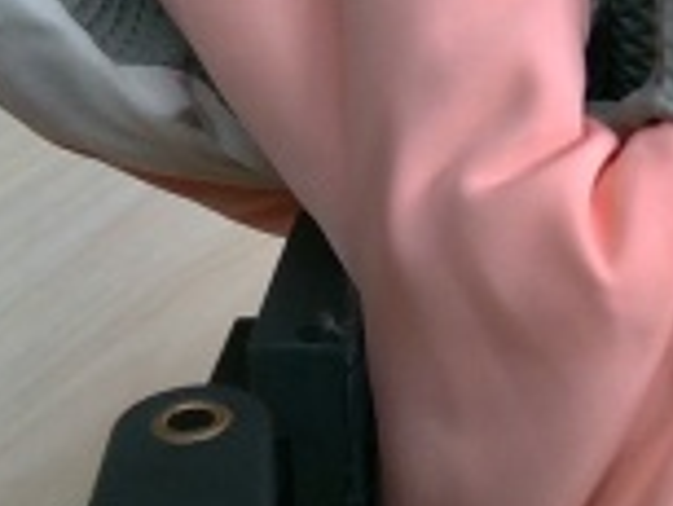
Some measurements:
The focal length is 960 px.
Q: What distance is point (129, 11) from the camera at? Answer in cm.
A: Approximately 9 cm
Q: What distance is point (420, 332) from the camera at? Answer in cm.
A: Approximately 7 cm
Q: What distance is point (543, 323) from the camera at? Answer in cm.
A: Approximately 7 cm
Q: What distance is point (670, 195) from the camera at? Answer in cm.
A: Approximately 6 cm
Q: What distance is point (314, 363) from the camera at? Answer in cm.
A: Approximately 8 cm
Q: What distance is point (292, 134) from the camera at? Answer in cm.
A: Approximately 8 cm
